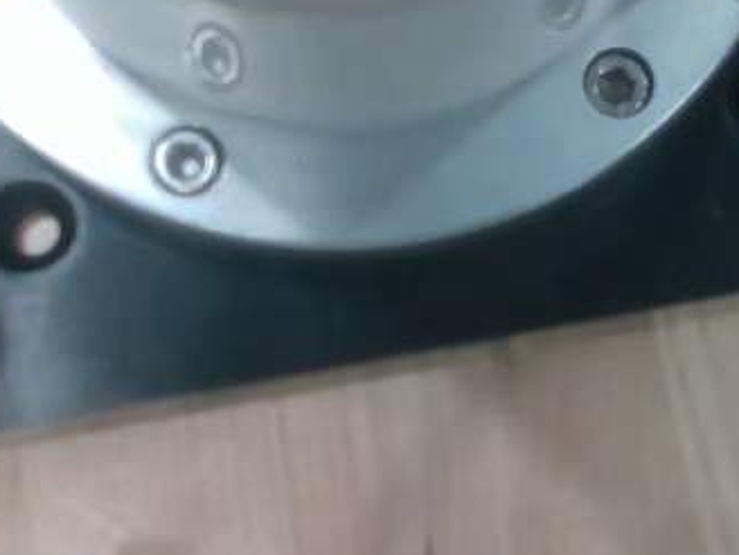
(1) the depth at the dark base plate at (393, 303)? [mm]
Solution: 165 mm
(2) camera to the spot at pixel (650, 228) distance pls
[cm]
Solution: 17.8 cm
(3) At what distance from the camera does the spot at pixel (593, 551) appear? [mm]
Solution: 175 mm
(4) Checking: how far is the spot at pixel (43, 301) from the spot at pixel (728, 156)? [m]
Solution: 0.091 m
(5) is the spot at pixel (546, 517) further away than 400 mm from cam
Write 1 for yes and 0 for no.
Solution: 0
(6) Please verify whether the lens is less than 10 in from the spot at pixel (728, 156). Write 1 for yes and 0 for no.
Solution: 1
